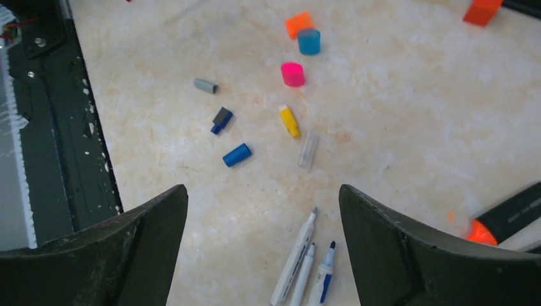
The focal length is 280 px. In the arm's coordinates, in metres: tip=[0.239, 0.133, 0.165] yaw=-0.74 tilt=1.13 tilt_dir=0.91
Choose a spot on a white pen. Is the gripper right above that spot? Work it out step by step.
White pen: pixel (286, 280)
Going straight down, the gripper lands at: (290, 210)
Gap right in the image ≈ -0.005 m
Gap up in the image ≈ -0.071 m
Image right, in the arm's axes = (cos(yaw), sin(yaw)) = (cos(-0.74), sin(-0.74)) = (0.738, -0.674)
Image up, in the arm's axes = (-sin(yaw), cos(yaw)) = (0.674, 0.738)
Move = gap right × image right + gap up × image up = -0.005 × (0.738, -0.674) + (-0.071) × (0.674, 0.738) = (-0.052, -0.049) m
Target = tip + move = (0.239, 0.133) + (-0.052, -0.049) = (0.187, 0.084) m
Length of the move = √((-0.052)² + (-0.049)²) = 0.071 m
Lined up (within 0.02 m)? 0.071 ≥ 0.02, so no
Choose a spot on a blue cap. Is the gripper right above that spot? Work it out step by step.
Blue cap: pixel (241, 153)
Going straight down, the gripper lands at: (290, 210)
Gap right in the image ≈ -0.054 m
Gap up in the image ≈ 0.063 m
Image right, in the arm's axes = (cos(yaw), sin(yaw)) = (cos(-0.74), sin(-0.74)) = (0.738, -0.674)
Image up, in the arm's axes = (-sin(yaw), cos(yaw)) = (0.674, 0.738)
Move = gap right × image right + gap up × image up = -0.054 × (0.738, -0.674) + 0.063 × (0.674, 0.738) = (0.003, 0.083) m
Target = tip + move = (0.239, 0.133) + (0.003, 0.083) = (0.242, 0.216) m
Length of the move = √(0.003² + 0.083²) = 0.083 m
Lined up (within 0.02 m)? 0.083 ≥ 0.02, so no
